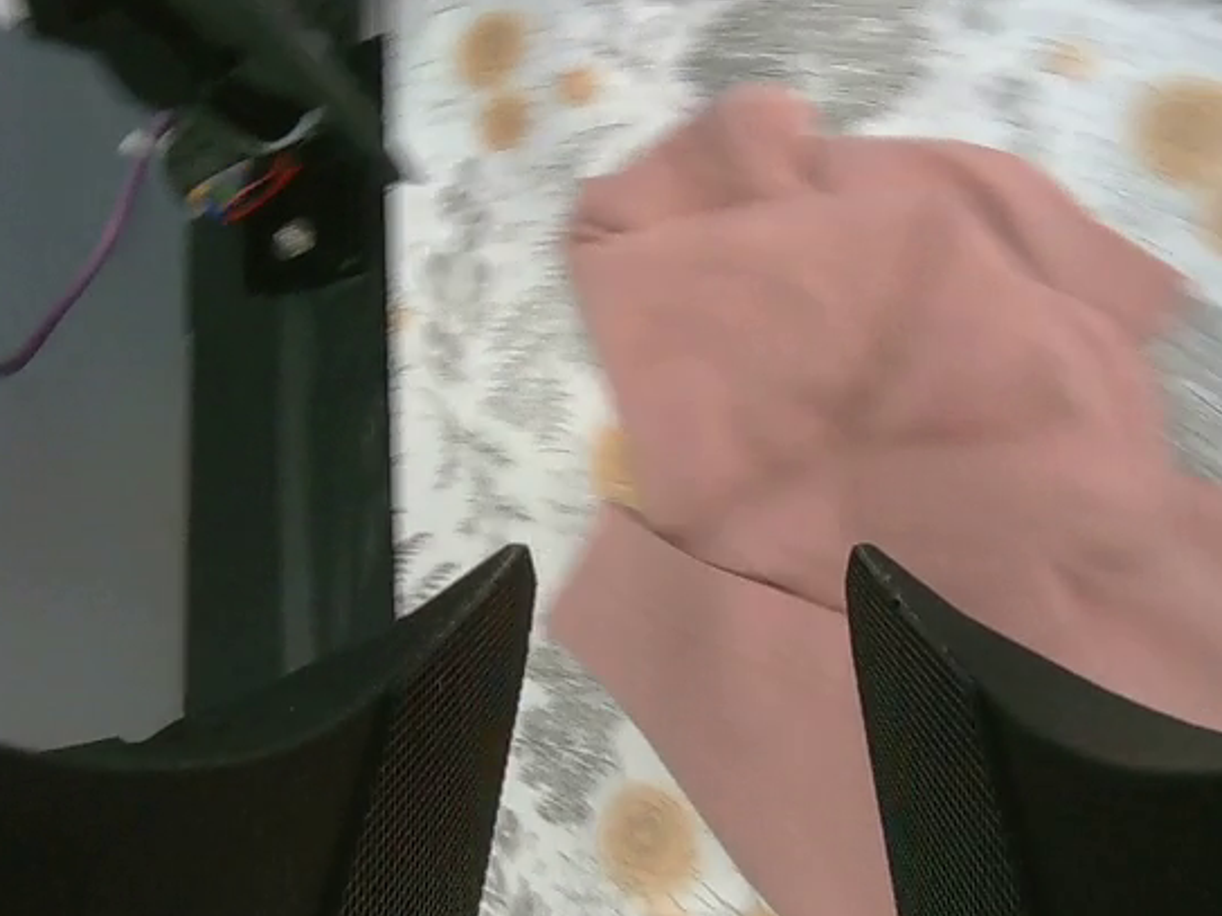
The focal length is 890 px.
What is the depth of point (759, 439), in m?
0.309
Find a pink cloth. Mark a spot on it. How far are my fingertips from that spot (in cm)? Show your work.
Where the fingertips would meet: pixel (688, 564), depth ≈ 14.9 cm
Pink cloth: pixel (867, 340), depth ≈ 27.3 cm
Ahead = object depth - fingertip depth = 27.3 - 14.9 = 12.4 cm
Right of the fingertips ≈ 5.4 cm
Down from the fingertips ≈ -5.3 cm
Total distance = √(ahead² + right² + down²) = √(12.4² + 5.4² + (-5.3)²) = 14.5 cm
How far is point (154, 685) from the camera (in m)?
0.424
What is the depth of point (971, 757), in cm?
8.2
